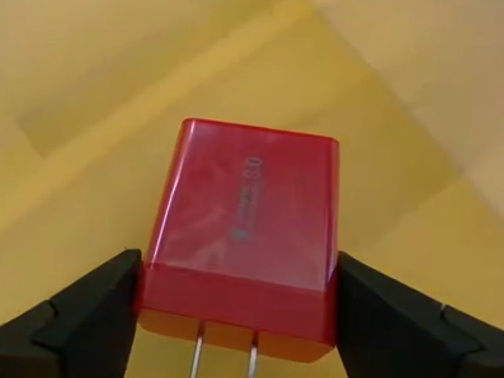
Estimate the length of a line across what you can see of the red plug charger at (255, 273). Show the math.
True size ≈ 4.4 cm
Opposite edges: (145, 258), (334, 285)
Apparent size = √((334 − 145)² + (285 − 258)²) = 191 px
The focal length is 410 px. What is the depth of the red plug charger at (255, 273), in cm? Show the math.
Distance = focal length × true size ÷ apparent size = 410 × 4.4 ÷ 191 = 9.4 cm
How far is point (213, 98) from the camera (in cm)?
15.5
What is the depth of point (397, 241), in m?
0.146
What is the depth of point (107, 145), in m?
0.151
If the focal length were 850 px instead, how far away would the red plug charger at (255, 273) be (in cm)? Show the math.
Distance = focal length × true size ÷ apparent size = 850 × 4.4 ÷ 191 = 19.6 cm
